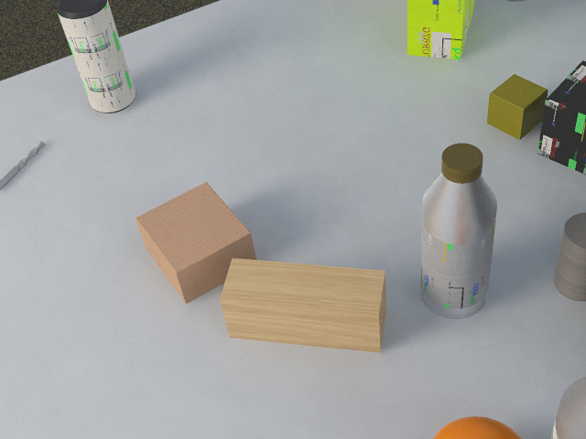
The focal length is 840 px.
What's the distance between the block located at [305, 305] and the cube located at [516, 106] in mm? Use a full sentence.
The Euclidean distance from the block located at [305, 305] to the cube located at [516, 106] measures 320 millimeters.
Compare the depth of the block located at [305, 305] and the can located at [97, 53]. Which is farther? Use a full sentence.
Between the block located at [305, 305] and the can located at [97, 53], the object deeper in the scene is the can.
Camera-to-cube located at [516, 106] range in mm? Use a full sentence.
Measured from the camera, the cube located at [516, 106] is 831 millimeters away.
What's the range from the camera to the spot at pixel [254, 339] in mm? Use a full sentence.
The spot at pixel [254, 339] sits 722 millimeters from the camera.
